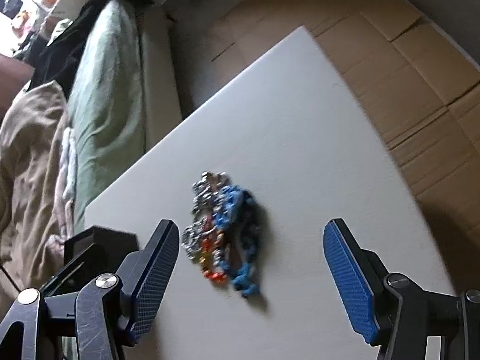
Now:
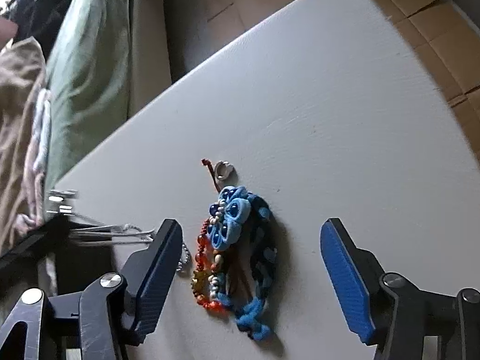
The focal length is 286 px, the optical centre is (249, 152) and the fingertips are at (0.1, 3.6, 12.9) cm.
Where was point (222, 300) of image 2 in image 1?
[223, 266]
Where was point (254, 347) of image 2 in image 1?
[245, 303]
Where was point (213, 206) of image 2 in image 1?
[216, 199]
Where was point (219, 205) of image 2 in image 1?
[220, 198]
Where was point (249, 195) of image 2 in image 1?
[241, 189]
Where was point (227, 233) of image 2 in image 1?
[228, 215]
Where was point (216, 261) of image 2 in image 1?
[218, 239]
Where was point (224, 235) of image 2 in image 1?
[227, 217]
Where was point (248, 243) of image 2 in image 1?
[239, 223]
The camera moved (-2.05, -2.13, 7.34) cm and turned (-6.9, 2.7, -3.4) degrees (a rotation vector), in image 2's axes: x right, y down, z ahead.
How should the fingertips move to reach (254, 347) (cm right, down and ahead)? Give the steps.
Match in image 1: (245, 303)
Lens distortion: too large to triangulate
Depth ≈ 14.0 cm
Right of the camera ≈ 0.3 cm
Down from the camera ≈ 11.6 cm
From the fingertips = (right, down, depth) - fingertips = (0.3, 11.6, 14.0) - (0.1, 3.6, 12.9) = (0.2, 8.0, 1.1) cm
Between the fingers? no
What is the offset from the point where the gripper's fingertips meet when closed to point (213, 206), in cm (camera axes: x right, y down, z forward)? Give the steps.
Match in image 1: (216, 199)
Lens distortion: small
With the camera's turn undone = (216, 199) rotated by (6.9, -2.7, 3.4) degrees = (201, 162)
Parallax in y = 162 - 206 = -44 px
Pixels from centre = 162 - 152 = 10 px
Depth = (focal length · move down - pixels from centre · move ahead) / parallax = (286 · (-2.13) - 10 · 7.34) / (-44) = (-609.18 - 73.4) / (-44) = -682.58 / (-44) = 15.5 cm
Right of the camera = (x - centre x) · depth / focal length = (213 - 249) · 15.5 / 286 = -2.0 cm
Down from the camera = (y - centre y) · depth / focal length = (206 - 152) · 15.5 / 286 = 2.9 cm
From the fingertips = (right, down, depth) - fingertips = (-2.0, 2.9, 15.5) - (0.1, 3.6, 12.9) = (-2.1, -0.7, 2.6) cm
Between the fingers? no
